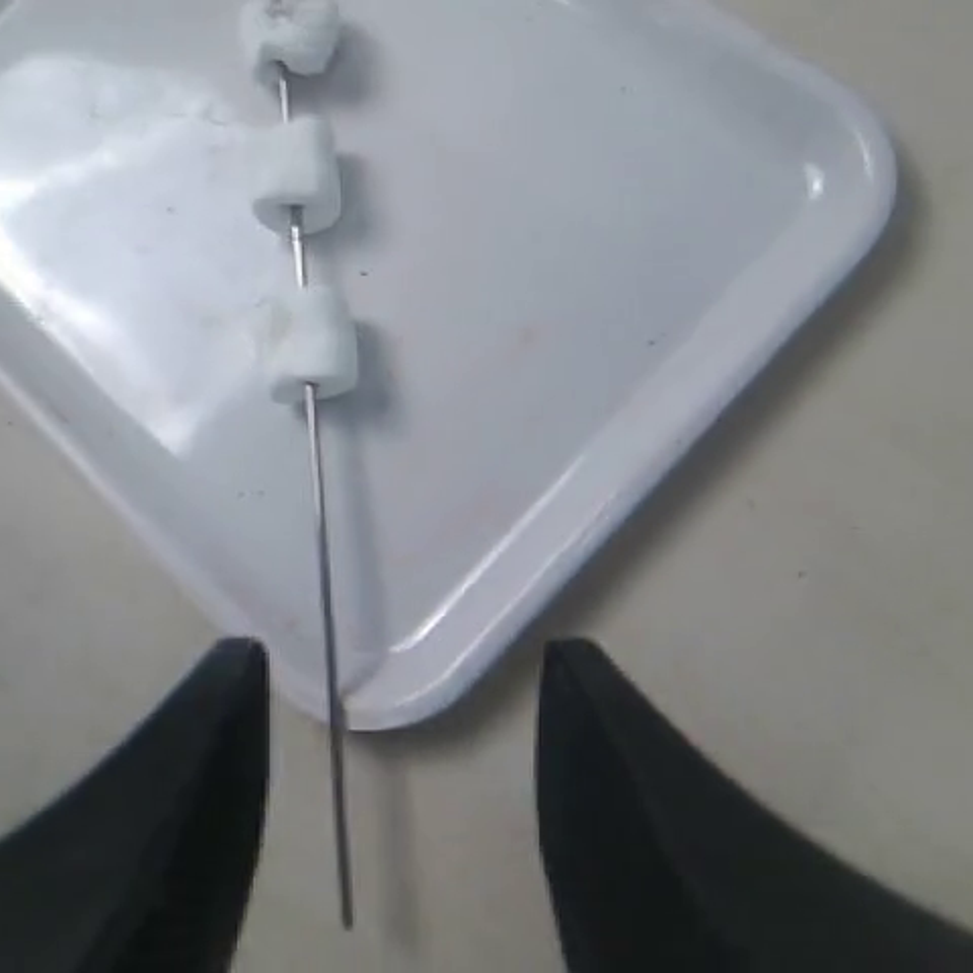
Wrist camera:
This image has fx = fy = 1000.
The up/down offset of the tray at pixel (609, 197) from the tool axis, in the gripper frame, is 42 mm up.
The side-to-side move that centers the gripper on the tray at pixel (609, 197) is 52 mm to the right.
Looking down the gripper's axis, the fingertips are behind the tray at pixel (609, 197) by 156 mm.
